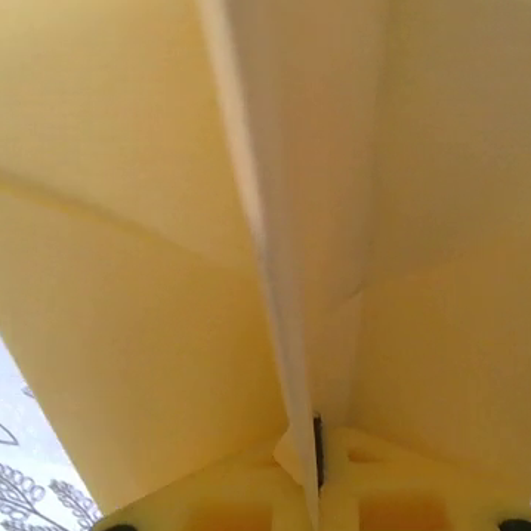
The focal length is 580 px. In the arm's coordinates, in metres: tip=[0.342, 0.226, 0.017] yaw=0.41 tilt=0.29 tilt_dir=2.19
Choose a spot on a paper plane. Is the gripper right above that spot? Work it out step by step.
Paper plane: pixel (453, 148)
Where the gripper would land: (317, 443)
Error right in the picture ≈ 0.022 m
Error up in the picture ≈ 0.050 m
Picture right, in the arm's axes = (cos(yaw), sin(yaw)) = (cos(0.41), sin(0.41)) = (0.917, 0.399)
Picture up, in the arm's axes = (-sin(yaw), cos(yaw)) = (-0.399, 0.917)
Move = error right · picture right + error up · picture up = 0.022 · (0.917, 0.399) + 0.050 · (-0.399, 0.917) = (0.000, 0.055) m
New position = tip + move = (0.342, 0.226) + (0.000, 0.055) = (0.342, 0.281) m
Length of the move = √(0.000² + 0.055²) = 0.055 m
Lined up (within 0.02 m)? 0.055 ≥ 0.02, so no
